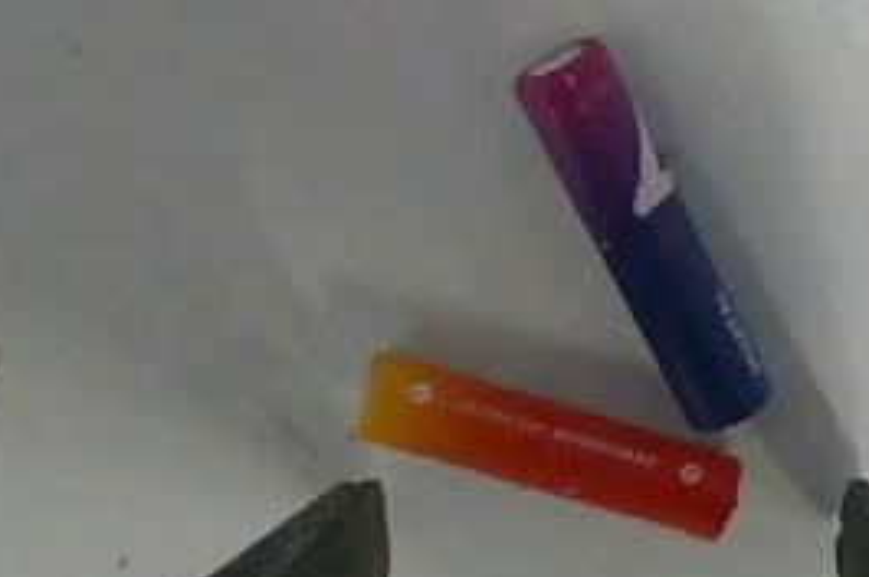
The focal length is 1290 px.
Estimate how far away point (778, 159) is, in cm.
13.6
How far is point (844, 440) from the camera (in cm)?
15.0
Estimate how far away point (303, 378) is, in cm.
14.7
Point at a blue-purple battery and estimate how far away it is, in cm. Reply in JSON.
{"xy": [582, 109], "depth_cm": 12.7}
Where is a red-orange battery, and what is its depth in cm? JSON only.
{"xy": [427, 411], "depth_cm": 14.4}
